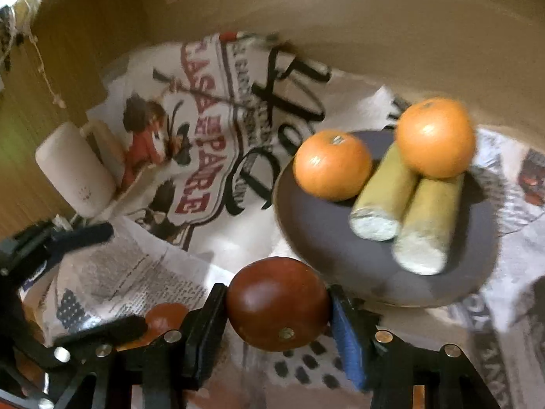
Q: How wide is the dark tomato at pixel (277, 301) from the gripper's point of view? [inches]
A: Maybe 1.8 in.
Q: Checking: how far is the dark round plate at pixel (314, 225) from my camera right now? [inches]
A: I'd say 7.2 in.
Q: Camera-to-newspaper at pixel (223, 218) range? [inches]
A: I'd say 8.6 in.
